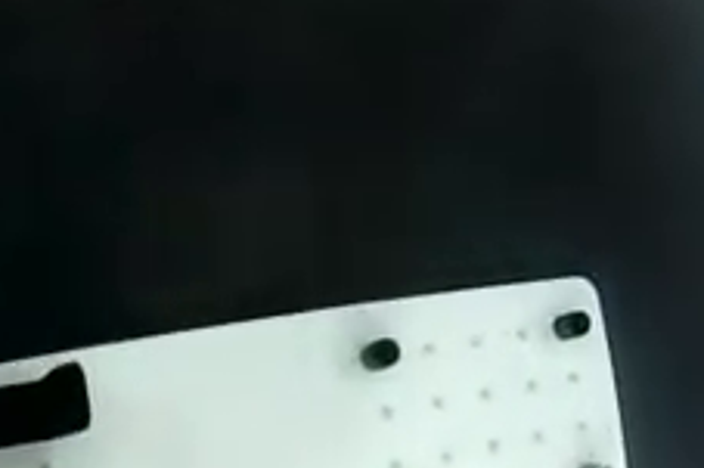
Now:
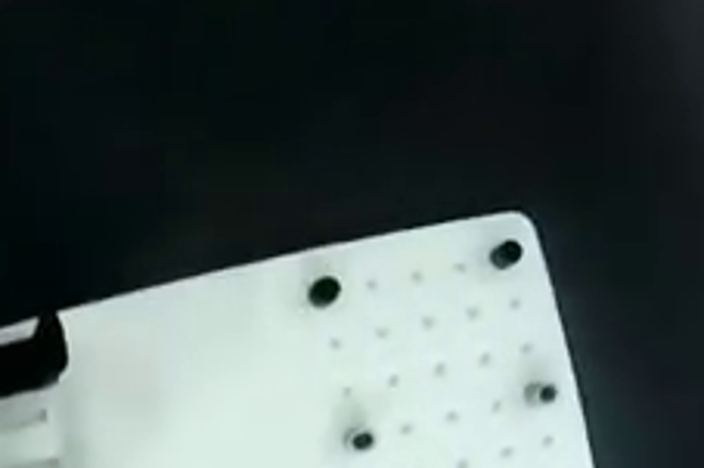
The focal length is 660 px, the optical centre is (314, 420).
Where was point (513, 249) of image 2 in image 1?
[580, 321]
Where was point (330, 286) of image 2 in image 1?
[388, 349]
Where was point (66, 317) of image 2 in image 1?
[86, 361]
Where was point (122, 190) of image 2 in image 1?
[153, 214]
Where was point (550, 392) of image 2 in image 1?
out of view
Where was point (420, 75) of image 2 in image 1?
[488, 116]
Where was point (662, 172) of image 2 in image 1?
out of view
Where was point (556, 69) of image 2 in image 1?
[625, 123]
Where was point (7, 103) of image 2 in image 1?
[24, 99]
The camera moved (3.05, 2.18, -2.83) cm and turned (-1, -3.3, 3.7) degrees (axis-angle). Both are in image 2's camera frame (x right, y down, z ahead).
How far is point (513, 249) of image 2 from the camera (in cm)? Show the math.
In image 1: (580, 321)
Lens distortion: too large to triangulate
Depth by eye ~ 26.0 cm
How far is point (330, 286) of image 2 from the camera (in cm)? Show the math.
In image 1: (388, 349)
Lens distortion: small
Without the rotation = (388, 349) rotated by (1, 3.3, -3.7) degrees = (422, 331)
Parallax in x = 422 - 330 = 92 px
Pixels from centre = 422 - 314 = 108 px
Depth = (focal length * move right - pixels from centre * move ahead) / parallax = (660 * 3.05 - 108 * (-2.83)) / 92 = (2013 - (-305.64)) / 92 = 2318.64 / 92 = 25.2 cm
